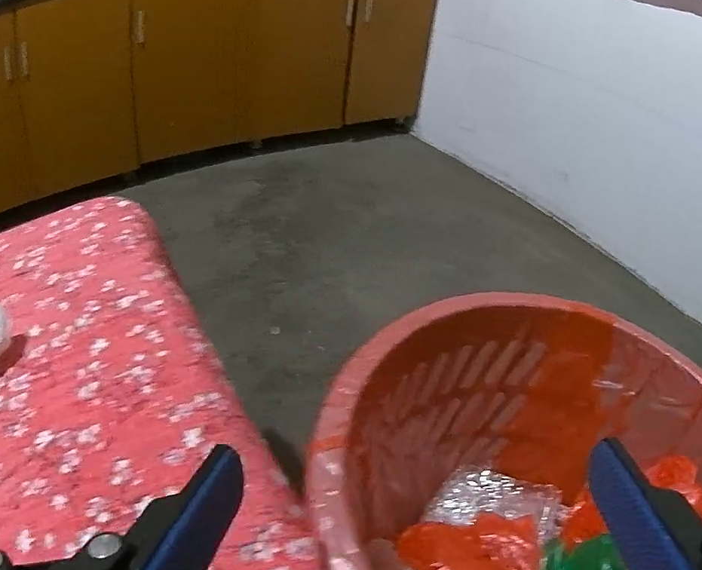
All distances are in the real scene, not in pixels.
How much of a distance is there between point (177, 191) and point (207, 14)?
589mm

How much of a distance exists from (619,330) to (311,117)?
1603 millimetres

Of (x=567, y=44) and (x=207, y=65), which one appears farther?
(x=207, y=65)

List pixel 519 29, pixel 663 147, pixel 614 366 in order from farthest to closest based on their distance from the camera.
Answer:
pixel 519 29, pixel 663 147, pixel 614 366

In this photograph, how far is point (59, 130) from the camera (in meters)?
1.218

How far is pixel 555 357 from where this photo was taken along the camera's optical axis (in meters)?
0.307

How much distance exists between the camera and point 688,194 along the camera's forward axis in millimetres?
1014

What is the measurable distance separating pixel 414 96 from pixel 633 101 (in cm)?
97.7

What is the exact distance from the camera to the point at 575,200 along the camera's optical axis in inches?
53.83

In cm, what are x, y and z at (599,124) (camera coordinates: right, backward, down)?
(72.8, -120.1, -50.0)

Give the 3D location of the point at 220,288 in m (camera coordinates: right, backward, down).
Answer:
(-0.313, -1.087, 0.005)

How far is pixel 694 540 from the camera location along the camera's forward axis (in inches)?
2.18

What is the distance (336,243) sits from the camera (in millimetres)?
1259

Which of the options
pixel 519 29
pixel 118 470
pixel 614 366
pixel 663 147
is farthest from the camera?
pixel 519 29

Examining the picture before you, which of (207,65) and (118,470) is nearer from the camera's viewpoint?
(118,470)

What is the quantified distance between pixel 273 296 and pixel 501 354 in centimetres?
81.5

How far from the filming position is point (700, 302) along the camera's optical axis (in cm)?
105.2

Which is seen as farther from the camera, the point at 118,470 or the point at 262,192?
the point at 262,192

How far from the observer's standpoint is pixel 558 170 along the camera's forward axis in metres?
1.393

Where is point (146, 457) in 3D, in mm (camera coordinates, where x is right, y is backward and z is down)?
(-95, -187, 75)

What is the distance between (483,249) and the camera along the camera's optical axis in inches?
50.69

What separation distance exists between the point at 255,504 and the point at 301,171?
151.8 cm

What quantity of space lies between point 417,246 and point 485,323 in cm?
99.1
